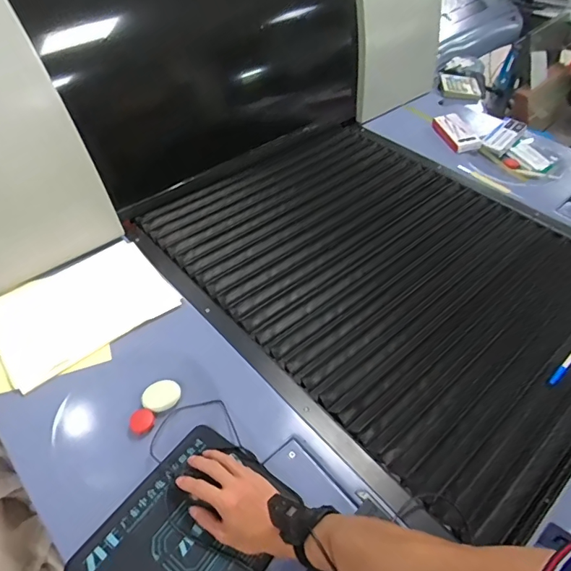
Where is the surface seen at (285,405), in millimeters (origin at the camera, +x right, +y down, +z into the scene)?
(-1, 194, 711)

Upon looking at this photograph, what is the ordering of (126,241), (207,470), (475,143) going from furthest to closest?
(475,143), (126,241), (207,470)

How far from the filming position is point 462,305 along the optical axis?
0.907 m

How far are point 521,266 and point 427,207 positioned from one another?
260 mm

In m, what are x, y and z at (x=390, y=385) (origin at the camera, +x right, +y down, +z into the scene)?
(0.180, 0.172, 0.752)

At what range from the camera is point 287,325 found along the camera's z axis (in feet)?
2.823

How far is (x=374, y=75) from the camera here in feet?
5.077

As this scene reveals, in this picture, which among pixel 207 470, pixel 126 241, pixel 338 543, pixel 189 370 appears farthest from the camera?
pixel 126 241

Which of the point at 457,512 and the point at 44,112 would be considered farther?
the point at 44,112

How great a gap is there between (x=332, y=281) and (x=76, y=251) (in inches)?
21.64

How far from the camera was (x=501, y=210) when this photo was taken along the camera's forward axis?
1076 mm

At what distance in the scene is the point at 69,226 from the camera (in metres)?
0.902

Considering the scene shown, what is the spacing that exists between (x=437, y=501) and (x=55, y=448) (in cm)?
55.9

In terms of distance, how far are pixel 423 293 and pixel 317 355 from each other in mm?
306

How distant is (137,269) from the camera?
92.1 cm

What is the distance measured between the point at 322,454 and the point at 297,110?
1.282 metres

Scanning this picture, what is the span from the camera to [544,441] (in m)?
0.690

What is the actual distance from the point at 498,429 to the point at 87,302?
2.554ft

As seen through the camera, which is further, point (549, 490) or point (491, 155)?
point (491, 155)

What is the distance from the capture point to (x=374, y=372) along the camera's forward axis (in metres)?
0.774

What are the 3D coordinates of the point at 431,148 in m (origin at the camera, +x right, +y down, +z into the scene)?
(0.415, -0.390, 1.248)

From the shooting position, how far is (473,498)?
61.6 cm

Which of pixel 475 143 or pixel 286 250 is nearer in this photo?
pixel 286 250
